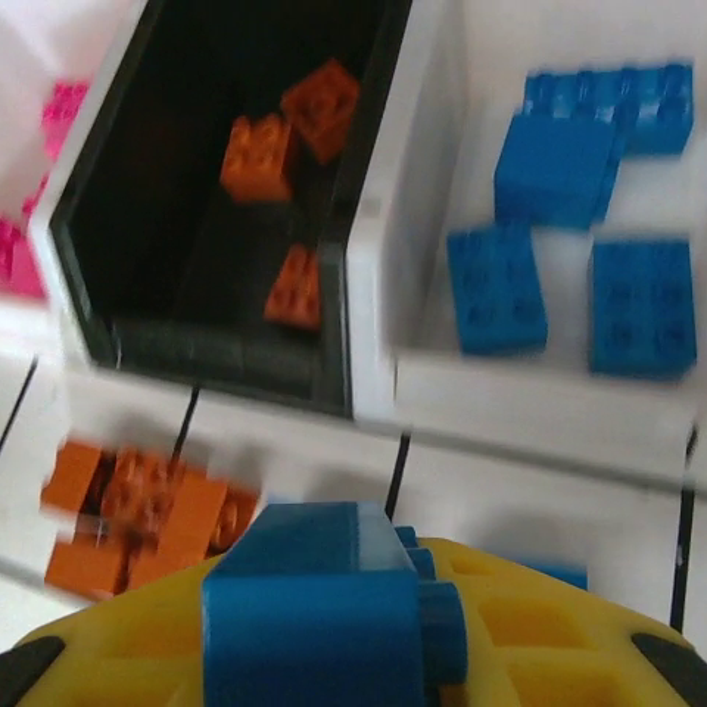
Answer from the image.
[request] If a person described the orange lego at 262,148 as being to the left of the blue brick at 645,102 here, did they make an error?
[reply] no
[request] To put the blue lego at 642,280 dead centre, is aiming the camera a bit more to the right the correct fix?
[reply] yes
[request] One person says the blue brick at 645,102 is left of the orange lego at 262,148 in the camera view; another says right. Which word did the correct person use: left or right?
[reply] right
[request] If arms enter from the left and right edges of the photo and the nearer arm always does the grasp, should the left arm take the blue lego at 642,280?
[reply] no
